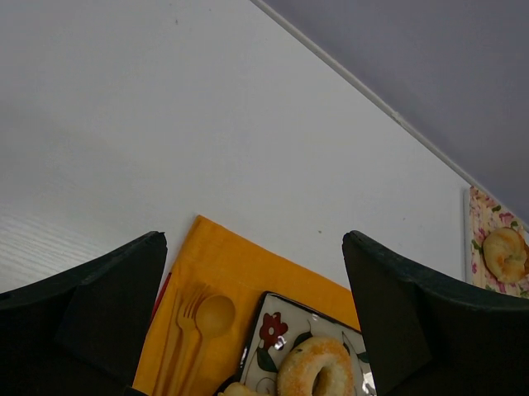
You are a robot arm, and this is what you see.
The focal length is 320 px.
Would the gripper have to move left or right to meet the bagel located at 322,358? Tell me briefly. -> Right, I think.
how far ahead of the gripper tips is the plate located at 285,322 along its axis
Tell me briefly. -> That'd be 1.7 inches.
right of the claw: the plate located at 285,322? -> yes
